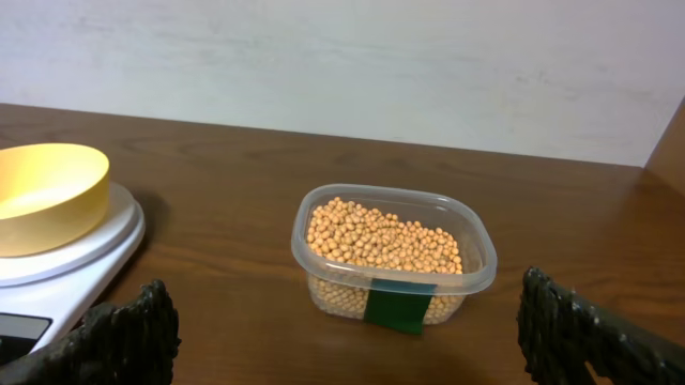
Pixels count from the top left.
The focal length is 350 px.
Q1. How far does the hand have to reach forward to get level with the white digital scale @ (54, 281)?
A1. about 141 mm

Q2. How much further along its pointing direction must the tool tip go to reach the level of the bright yellow scoop @ (54, 172)?
A2. about 230 mm

Q3. For alignment with the white digital scale @ (54, 281), what lateral step should the arm take?
A3. 223 mm to the left

Q4. What lateral correction lines the TCP up with the bright yellow scoop @ (54, 172)?
A4. 272 mm to the left

